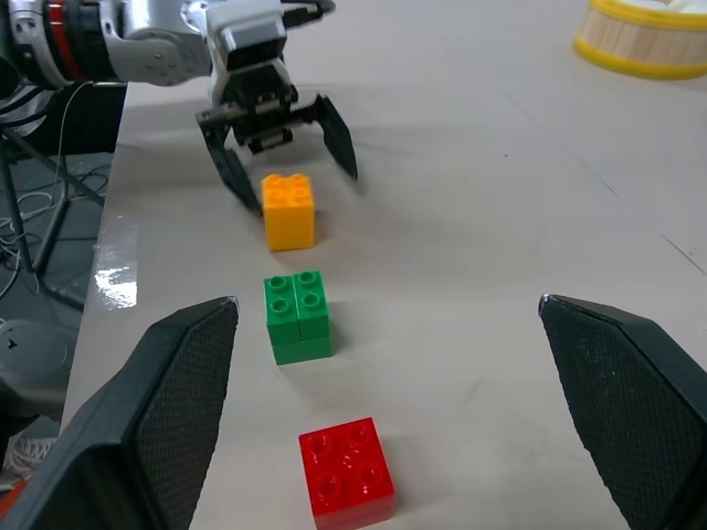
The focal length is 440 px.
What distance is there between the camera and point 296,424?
8.30 inches

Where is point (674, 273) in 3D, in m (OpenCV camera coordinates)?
(0.210, 0.007, 0.279)

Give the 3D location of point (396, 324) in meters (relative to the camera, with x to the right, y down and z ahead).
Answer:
(0.028, 0.035, 0.251)

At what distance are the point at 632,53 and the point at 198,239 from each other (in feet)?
1.712

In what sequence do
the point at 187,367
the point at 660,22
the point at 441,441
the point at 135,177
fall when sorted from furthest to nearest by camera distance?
the point at 660,22, the point at 135,177, the point at 441,441, the point at 187,367

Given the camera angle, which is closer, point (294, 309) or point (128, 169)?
point (294, 309)

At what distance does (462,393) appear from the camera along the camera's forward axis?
220 mm

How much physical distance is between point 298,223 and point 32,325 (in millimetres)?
271

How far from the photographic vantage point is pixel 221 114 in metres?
0.313

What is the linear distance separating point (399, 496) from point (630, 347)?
14.8 centimetres

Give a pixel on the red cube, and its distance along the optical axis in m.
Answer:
(346, 464), 0.165 m

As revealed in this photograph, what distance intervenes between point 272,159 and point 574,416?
12.83 inches

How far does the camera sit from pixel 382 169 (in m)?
0.361

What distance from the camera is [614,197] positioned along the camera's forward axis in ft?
1.104

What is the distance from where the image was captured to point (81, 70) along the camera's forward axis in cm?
31.8

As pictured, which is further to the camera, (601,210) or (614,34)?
(614,34)

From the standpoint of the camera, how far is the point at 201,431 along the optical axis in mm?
76

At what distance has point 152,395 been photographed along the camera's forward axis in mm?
62
